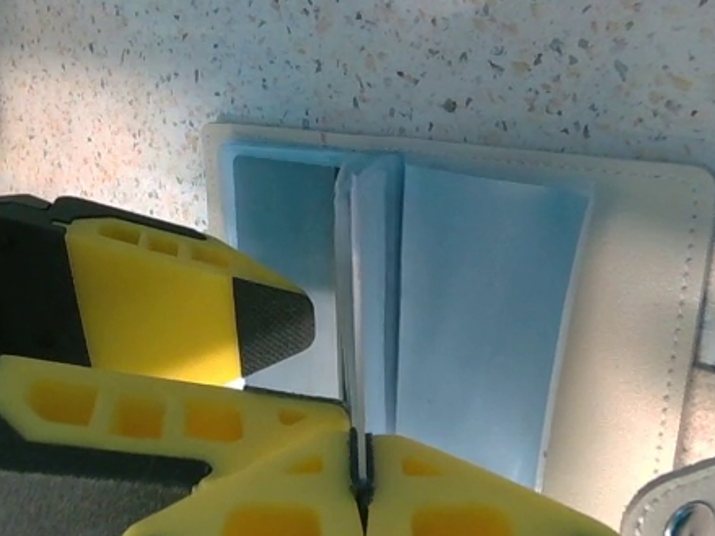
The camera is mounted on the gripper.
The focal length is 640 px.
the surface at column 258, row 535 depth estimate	7.4 centimeters
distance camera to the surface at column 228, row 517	7.0 centimeters
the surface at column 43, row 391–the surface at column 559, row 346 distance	10.9 centimeters
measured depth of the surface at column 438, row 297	16.7 centimeters
